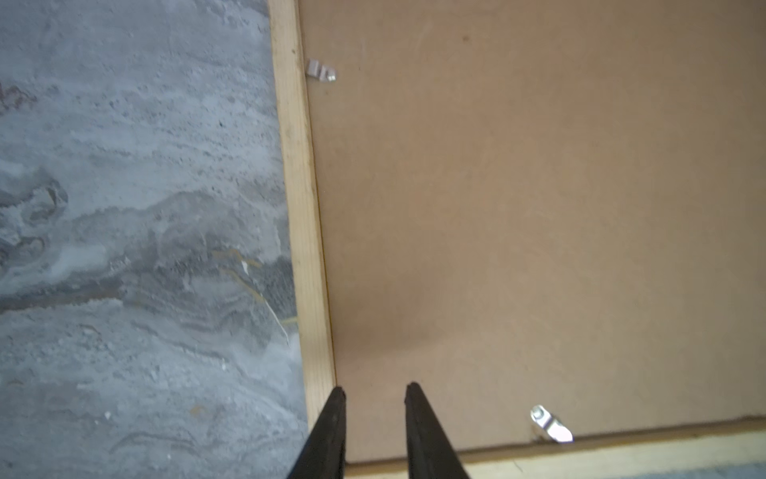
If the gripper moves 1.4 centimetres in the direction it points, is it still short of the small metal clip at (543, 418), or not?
Yes
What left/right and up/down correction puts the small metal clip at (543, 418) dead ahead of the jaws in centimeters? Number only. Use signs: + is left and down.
[-9.1, 5.1]
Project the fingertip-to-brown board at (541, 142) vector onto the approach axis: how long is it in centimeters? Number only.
9.5
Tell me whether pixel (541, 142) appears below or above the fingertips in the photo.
Above
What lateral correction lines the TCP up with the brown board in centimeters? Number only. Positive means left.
-9.5
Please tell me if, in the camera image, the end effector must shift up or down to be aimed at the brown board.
up
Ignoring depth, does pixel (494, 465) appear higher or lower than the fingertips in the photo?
Lower
